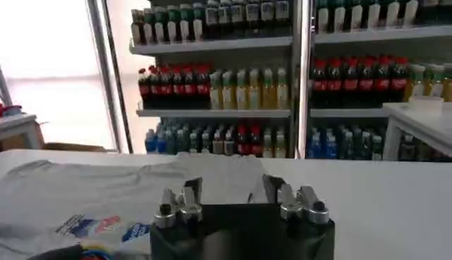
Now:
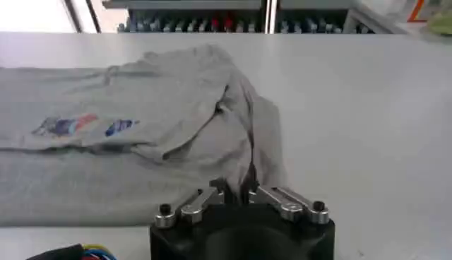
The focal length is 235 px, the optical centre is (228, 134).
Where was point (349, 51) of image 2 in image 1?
[430, 188]
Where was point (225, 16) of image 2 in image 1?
[252, 123]
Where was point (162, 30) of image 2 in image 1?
[189, 137]
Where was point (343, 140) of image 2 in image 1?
out of view
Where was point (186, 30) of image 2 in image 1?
[213, 137]
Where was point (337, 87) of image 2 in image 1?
out of view
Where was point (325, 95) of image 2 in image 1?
out of view
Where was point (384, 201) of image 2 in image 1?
out of view
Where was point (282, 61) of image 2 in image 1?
[336, 206]
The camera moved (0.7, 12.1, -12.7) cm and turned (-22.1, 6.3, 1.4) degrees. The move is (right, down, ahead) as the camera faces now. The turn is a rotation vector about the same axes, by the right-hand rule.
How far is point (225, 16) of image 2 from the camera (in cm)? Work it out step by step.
Match in image 1: (252, 123)
Lens distortion: small
Corrected for the turn = (252, 123) rotated by (22.1, -6.3, -1.4) degrees = (225, 25)
Parallax in y = 25 - 16 = 9 px, too small to triangulate
Depth by eye: about 143.3 cm
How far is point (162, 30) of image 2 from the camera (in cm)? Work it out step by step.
Match in image 1: (189, 137)
Lens distortion: small
Corrected for the turn = (189, 137) rotated by (22.1, -6.3, -1.4) degrees = (156, 42)
Parallax in y = 42 - 30 = 12 px
Pixels from centre = 42 - 134 = -92 px
Depth = (focal length * move down - pixels from centre * move ahead) / parallax = (235 * 12.1 - (-92) * (-12.7)) / 12 = (2843.5 - 1168.4) / 12 = 1675.1 / 12 = 139.6 cm
